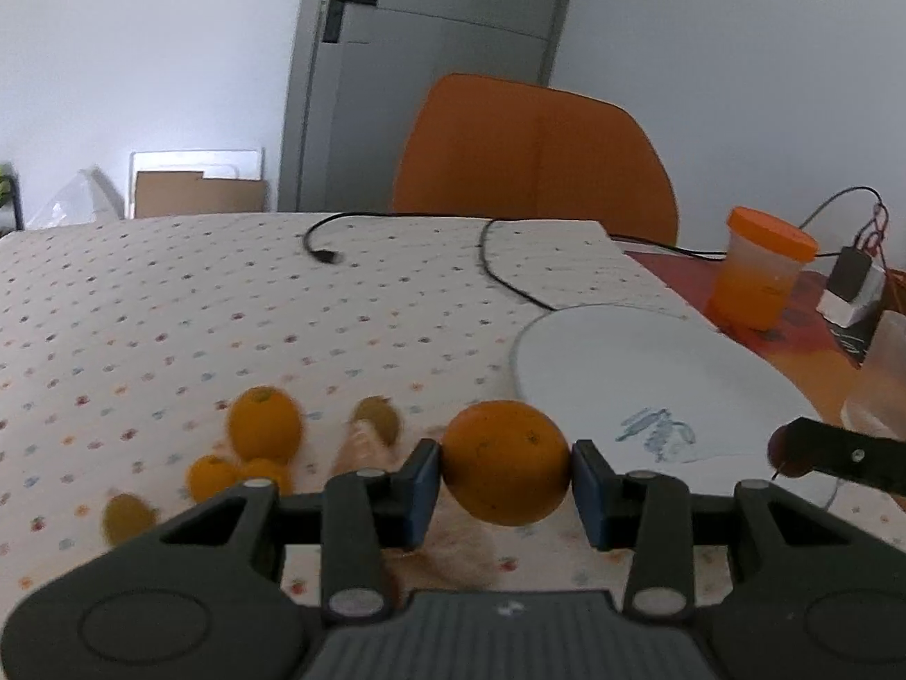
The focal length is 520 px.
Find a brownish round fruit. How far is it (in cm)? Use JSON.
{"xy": [504, 455], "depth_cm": 12.9}
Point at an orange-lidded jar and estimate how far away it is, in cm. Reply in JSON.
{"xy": [766, 255], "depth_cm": 46.5}
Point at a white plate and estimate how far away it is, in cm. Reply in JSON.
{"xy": [666, 396], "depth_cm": 33.9}
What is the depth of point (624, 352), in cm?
35.4
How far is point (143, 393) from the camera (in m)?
0.236
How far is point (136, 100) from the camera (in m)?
1.177
